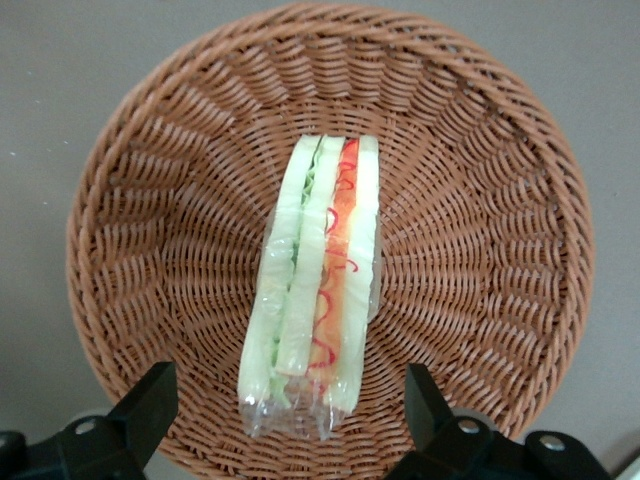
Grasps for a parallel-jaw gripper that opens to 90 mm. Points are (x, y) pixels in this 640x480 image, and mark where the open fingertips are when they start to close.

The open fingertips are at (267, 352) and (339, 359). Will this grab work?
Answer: No

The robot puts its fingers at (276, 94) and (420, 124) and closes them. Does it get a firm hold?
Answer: No

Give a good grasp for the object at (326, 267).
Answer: [[224, 321], [391, 323]]

